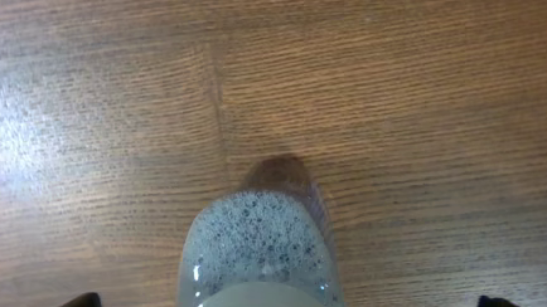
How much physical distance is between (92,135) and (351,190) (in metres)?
0.133

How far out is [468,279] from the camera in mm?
202

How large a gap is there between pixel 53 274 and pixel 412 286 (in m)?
0.189

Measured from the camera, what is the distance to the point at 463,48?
19.3 centimetres

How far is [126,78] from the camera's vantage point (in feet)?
0.684

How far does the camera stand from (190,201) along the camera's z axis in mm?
211

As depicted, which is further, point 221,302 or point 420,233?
point 420,233

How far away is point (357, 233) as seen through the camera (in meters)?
0.205

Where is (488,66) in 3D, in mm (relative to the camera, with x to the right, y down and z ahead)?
(105, -43, 192)

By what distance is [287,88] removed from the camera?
0.662 ft

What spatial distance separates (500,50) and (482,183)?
0.214ft

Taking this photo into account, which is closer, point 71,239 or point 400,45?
point 400,45

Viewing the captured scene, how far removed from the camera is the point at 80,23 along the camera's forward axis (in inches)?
8.20

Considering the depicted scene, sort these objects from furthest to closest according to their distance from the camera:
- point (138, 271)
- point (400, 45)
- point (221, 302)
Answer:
point (138, 271) > point (400, 45) > point (221, 302)

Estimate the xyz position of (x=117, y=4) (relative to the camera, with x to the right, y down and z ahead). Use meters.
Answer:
(-0.075, -0.073, 0.206)

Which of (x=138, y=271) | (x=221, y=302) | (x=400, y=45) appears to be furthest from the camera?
(x=138, y=271)

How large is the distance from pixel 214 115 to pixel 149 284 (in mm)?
96

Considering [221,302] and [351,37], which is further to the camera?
[351,37]

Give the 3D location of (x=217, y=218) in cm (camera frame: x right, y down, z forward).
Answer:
(-1.5, 1.8, 11.2)

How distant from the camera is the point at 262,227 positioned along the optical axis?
109 millimetres

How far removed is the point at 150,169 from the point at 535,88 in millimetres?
195

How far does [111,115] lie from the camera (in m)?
0.211
